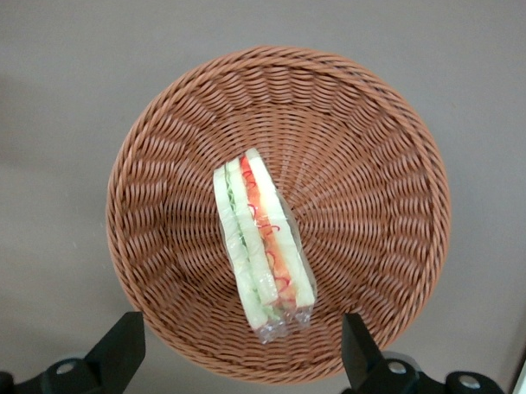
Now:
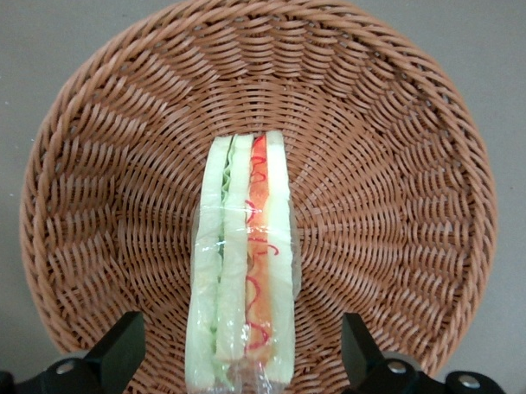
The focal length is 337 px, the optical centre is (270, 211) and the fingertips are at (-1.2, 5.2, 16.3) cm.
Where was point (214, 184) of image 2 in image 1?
[224, 203]
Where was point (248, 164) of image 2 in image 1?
[242, 179]
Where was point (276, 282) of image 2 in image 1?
[283, 246]
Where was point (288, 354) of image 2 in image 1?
[306, 287]
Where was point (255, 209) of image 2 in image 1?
[255, 207]
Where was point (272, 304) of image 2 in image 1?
[284, 261]
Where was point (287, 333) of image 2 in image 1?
[300, 274]
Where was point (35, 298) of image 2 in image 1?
[130, 298]
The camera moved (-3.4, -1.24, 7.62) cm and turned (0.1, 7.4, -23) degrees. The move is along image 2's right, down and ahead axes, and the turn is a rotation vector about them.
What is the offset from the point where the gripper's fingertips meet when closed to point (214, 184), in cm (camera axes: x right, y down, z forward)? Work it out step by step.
Same point in image 1: (224, 203)
Lens distortion: small
Without the rotation = (224, 203) rotated by (-0.1, -7.4, 23) degrees = (187, 177)
Parallax in x = 187 − 214 = -27 px
Pixels from centre = 187 − 270 = -83 px
Depth = (focal length × move right − pixels from centre × move ahead) / parallax = (337 × (-3.4) − (-83) × 7.62) / (-27) = (-1145.8 − (-632.46)) / (-27) = -513.34 / (-27) = 19.0 cm
Right of the camera = (x − centre x) × depth / focal length = (214 − 270) × 19.0 / 337 = -3.2 cm
Down from the camera = (y − centre y) × depth / focal length = (184 − 211) × 19.0 / 337 = -1.5 cm
From the fingertips = (right, down, depth) − fingertips = (-3.2, -1.5, 19.0) − (-1.2, 5.2, 16.3) = (-2.0, -6.7, 2.7) cm
Between the fingers? no
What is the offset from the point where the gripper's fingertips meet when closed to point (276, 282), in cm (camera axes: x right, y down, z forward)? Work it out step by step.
Same point in image 1: (283, 246)
Lens distortion: small
Without the rotation = (283, 246) rotated by (-0.1, -7.4, 23) degrees = (226, 240)
Parallax in x = 226 − 276 = -50 px
Pixels from centre = 226 − 270 = -44 px
Depth = (focal length × move right − pixels from centre × move ahead) / parallax = (337 × (-3.4) − (-44) × 7.62) / (-50) = (-1145.8 − (-335.28)) / (-50) = -810.52 / (-50) = 16.2 cm
Right of the camera = (x − centre x) × depth / focal length = (276 − 270) × 16.2 / 337 = 0.3 cm
Down from the camera = (y − centre y) × depth / focal length = (282 − 211) × 16.2 / 337 = 3.4 cm
From the fingertips = (right, down, depth) − fingertips = (0.3, 3.4, 16.2) − (-1.2, 5.2, 16.3) = (1.5, -1.8, -0.1) cm
Between the fingers? maybe
